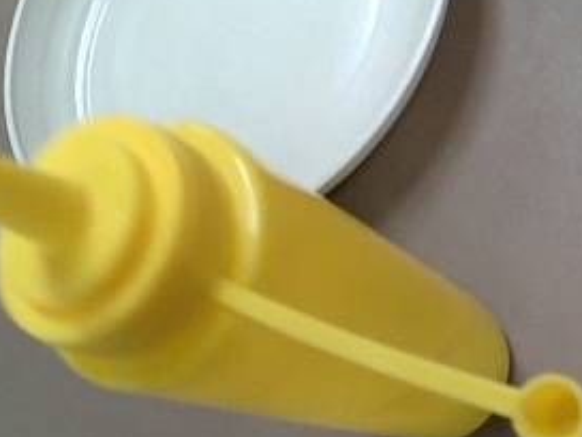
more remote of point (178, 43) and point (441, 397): Point (178, 43)
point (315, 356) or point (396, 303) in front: Point (315, 356)
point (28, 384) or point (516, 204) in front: Point (516, 204)
